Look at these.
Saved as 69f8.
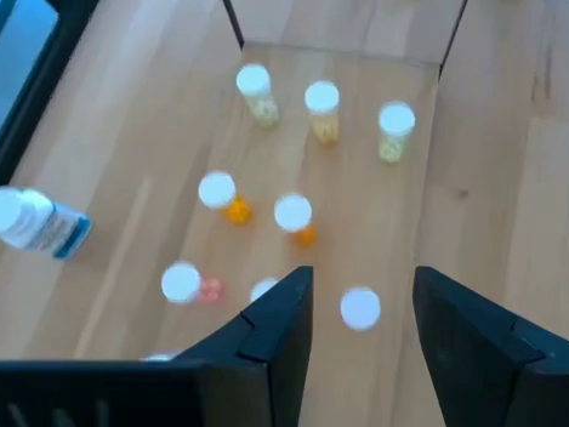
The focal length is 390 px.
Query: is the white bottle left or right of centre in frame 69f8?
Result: left
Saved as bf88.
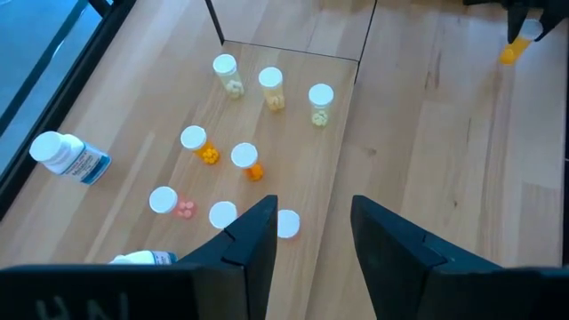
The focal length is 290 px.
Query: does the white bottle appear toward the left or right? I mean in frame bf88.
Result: left
